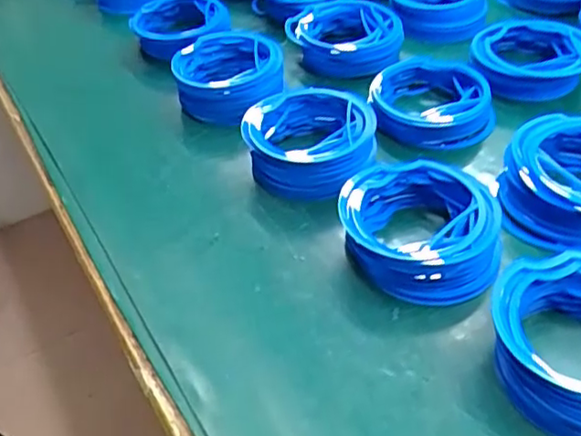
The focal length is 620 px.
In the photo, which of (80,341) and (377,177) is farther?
(80,341)

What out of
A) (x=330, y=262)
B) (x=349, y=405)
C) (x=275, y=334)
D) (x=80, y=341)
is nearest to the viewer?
(x=349, y=405)

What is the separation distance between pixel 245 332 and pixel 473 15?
44.4cm

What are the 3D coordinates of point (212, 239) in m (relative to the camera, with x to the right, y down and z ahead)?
(-0.056, 0.016, 0.442)

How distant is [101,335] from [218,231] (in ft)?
4.381

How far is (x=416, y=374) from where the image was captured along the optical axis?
360 mm

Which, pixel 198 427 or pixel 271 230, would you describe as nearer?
pixel 198 427

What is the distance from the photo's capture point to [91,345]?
166.4cm

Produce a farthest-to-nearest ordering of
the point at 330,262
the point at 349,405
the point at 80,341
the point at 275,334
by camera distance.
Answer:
the point at 80,341, the point at 330,262, the point at 275,334, the point at 349,405

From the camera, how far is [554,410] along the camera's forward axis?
32.1cm

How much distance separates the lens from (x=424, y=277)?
1.281ft

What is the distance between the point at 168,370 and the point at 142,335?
31 mm

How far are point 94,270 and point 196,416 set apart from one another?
0.469 feet

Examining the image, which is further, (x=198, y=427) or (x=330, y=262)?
(x=330, y=262)

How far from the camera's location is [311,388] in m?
0.354

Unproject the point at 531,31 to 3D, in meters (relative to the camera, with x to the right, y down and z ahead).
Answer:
(0.231, -0.179, 0.596)

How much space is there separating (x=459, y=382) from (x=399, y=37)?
0.342m

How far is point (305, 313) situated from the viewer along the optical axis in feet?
1.291

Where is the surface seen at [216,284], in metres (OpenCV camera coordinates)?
(-0.049, 0.045, 0.414)

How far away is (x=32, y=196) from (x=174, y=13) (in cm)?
98.8

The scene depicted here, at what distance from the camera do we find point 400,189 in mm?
443

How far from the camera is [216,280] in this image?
0.417 meters

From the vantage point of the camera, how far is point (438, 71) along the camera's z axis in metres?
0.562
